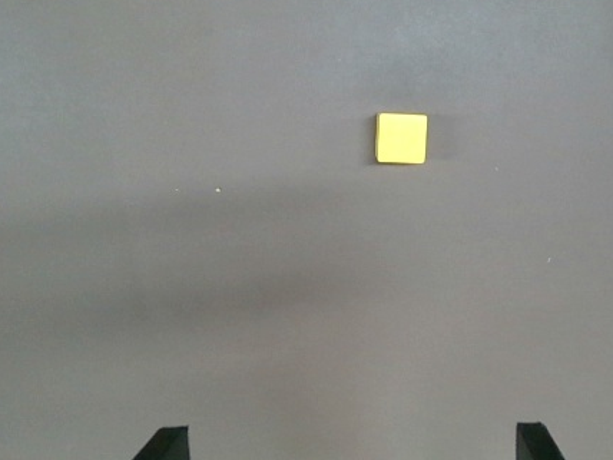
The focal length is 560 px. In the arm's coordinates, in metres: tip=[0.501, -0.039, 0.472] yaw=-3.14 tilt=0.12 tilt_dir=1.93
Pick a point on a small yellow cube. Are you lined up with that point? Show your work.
Small yellow cube: at (401, 131)
Where the gripper would land: (358, 192)
Error right in the picture ≈ 0.046 m
Error up in the picture ≈ 0.070 m
Picture right, in the arm's axes = (cos(yaw), sin(yaw)) = (cos(-3.14), sin(-3.14)) = (-1.000, -0.002)
Picture up, in the arm's axes = (-sin(yaw), cos(yaw)) = (0.002, -1.000)
Move = error right · picture right + error up · picture up = 0.046 · (-1.000, -0.002) + 0.070 · (0.002, -1.000) = (-0.046, -0.070) m
Target = tip + move = (0.501, -0.039) + (-0.046, -0.070) = (0.455, -0.109) m
Distance to move = √((-0.046)² + (-0.070)²) = 0.084 m
Lined up (within 0.02 m)? 0.084 ≥ 0.02, so no
